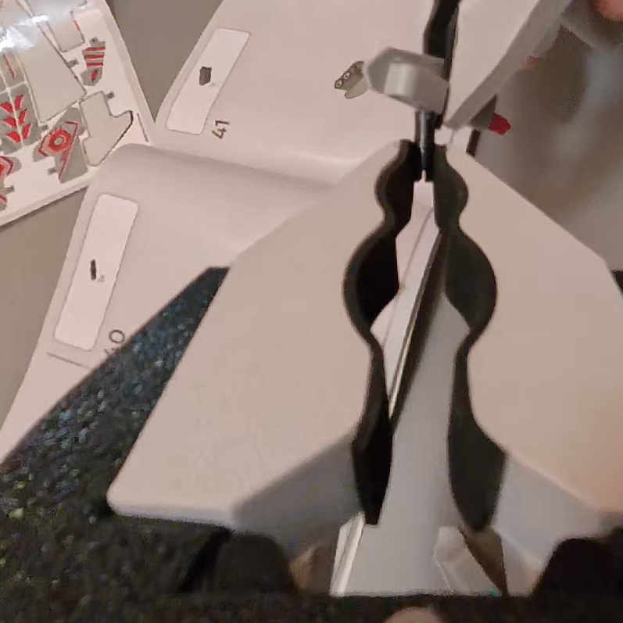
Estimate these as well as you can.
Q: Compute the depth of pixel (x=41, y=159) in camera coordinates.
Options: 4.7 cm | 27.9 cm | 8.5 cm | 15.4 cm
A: 27.9 cm
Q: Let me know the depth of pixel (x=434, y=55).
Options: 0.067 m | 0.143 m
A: 0.143 m
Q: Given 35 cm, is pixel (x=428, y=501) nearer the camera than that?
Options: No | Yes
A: Yes
